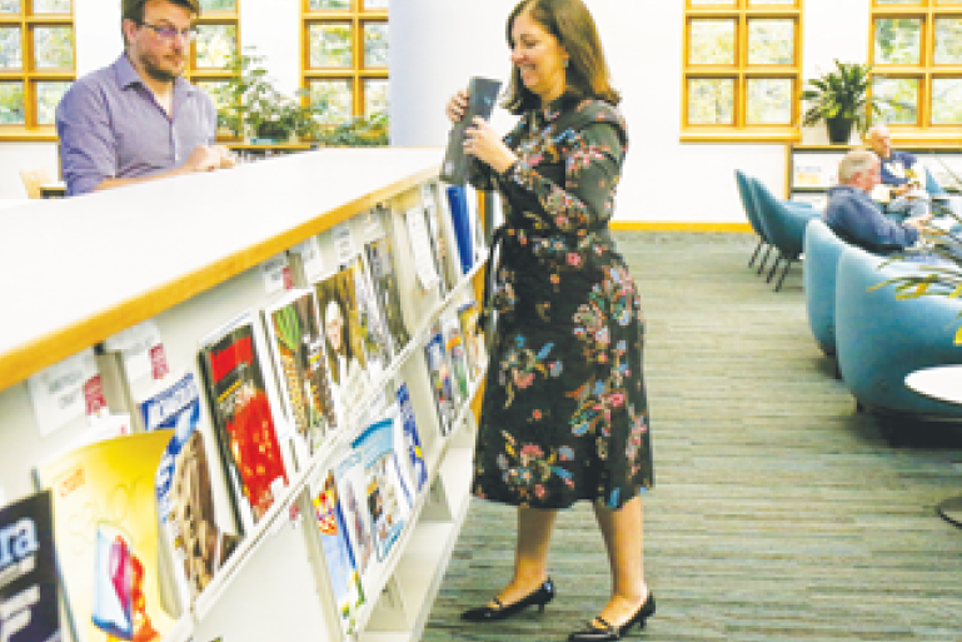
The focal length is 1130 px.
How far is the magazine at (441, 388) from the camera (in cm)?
314.1
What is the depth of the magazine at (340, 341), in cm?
217.8
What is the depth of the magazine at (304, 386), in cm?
189.6
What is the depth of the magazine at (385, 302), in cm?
261.1
